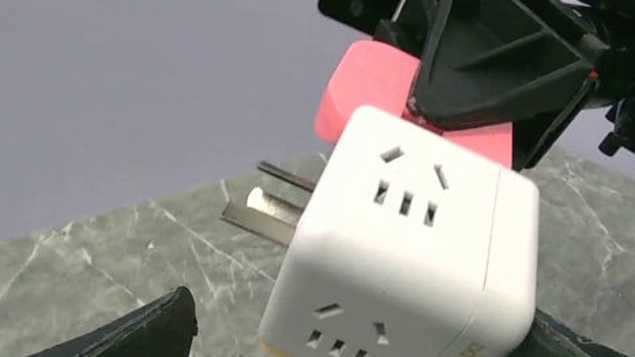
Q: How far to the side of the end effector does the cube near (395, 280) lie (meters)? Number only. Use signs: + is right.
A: +0.012
